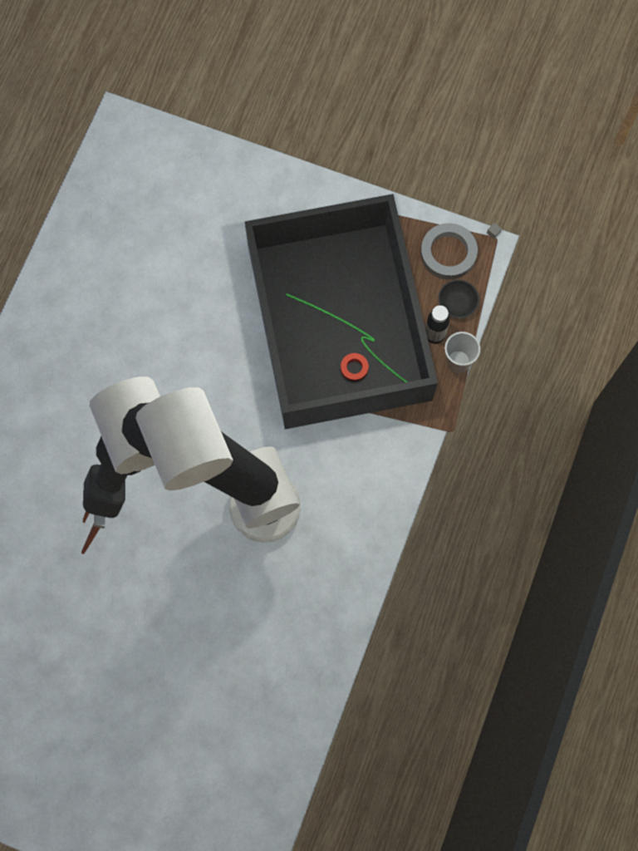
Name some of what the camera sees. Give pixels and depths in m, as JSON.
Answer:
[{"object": "bottle", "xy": [437, 325], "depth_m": 2.544}]

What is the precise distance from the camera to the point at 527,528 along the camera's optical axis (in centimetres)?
340.3

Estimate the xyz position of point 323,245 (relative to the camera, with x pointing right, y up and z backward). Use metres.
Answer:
(0.009, 0.369, -2.689)

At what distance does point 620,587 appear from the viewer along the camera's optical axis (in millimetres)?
3362

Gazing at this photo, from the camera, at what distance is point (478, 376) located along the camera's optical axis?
3512 millimetres

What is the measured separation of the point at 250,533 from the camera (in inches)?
98.50

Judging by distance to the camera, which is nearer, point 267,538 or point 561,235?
point 267,538

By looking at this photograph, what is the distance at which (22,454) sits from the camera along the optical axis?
258.0 centimetres

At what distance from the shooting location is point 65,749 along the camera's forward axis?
2432mm

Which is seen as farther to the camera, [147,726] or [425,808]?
[425,808]

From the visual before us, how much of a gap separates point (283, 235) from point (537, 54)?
58.41 inches

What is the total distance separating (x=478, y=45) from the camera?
3.774 metres

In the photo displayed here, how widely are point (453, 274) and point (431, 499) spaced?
3.024 feet

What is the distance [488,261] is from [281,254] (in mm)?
424

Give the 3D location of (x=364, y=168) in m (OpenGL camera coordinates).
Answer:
(0.127, 0.721, -3.673)

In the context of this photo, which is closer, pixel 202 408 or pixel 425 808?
pixel 202 408

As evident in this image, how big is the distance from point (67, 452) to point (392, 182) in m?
1.482

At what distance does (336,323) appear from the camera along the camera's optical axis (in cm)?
264.5
